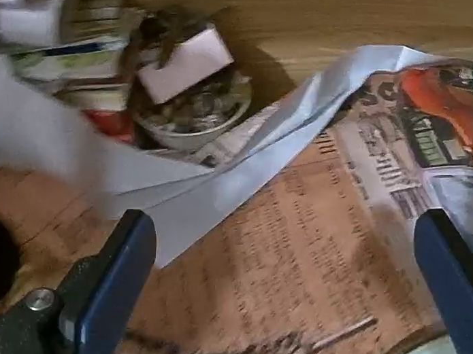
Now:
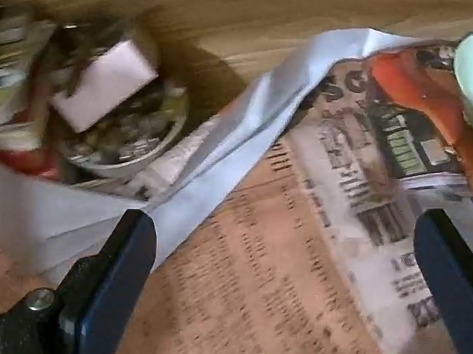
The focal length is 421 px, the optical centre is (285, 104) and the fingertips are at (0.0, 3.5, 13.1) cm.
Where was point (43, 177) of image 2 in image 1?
[121, 140]
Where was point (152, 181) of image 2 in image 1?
[218, 151]
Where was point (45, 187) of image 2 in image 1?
[121, 149]
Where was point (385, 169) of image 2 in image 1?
[413, 160]
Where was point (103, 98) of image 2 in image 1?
[184, 76]
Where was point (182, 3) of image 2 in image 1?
[251, 7]
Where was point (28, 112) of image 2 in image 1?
[122, 77]
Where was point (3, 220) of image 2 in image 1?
[82, 171]
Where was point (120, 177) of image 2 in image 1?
[187, 148]
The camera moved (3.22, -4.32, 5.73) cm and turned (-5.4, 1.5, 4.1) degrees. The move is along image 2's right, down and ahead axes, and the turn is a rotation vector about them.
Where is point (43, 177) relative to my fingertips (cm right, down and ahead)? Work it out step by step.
Match in image 1: (121, 140)
Lens distortion: too large to triangulate
Depth ≈ 26.1 cm
Right of the camera ≈ -17.2 cm
Down from the camera ≈ 5.2 cm
Offset = (right, down, depth) - fingertips = (-17.2, 5.2, 26.1) - (0.0, 3.5, 13.1) = (-17.2, 1.7, 13.0) cm
Between the fingers? no
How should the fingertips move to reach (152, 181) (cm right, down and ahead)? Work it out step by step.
Match in image 1: (218, 151)
Lens distortion: small
Without the rotation = (218, 151) rotated by (5.4, -1.5, -4.1) degrees = (209, 116)
Parallax in y = 116 - 181 = -65 px
Pixels from centre = 116 - 104 = 12 px
Depth = (focal length * move down - pixels from centre * move ahead) / parallax = (421 * (-4.32) - 12 * 5.73) / (-65) = (-1818.72 - 68.76) / (-65) = -1887.48 / (-65) = 29.0 cm
Right of the camera ≈ -9.6 cm
Down from the camera ≈ 5.6 cm
Offset = (right, down, depth) - fingertips = (-9.6, 5.6, 29.0) - (0.0, 3.5, 13.1) = (-9.6, 2.1, 15.9) cm
Between the fingers? no
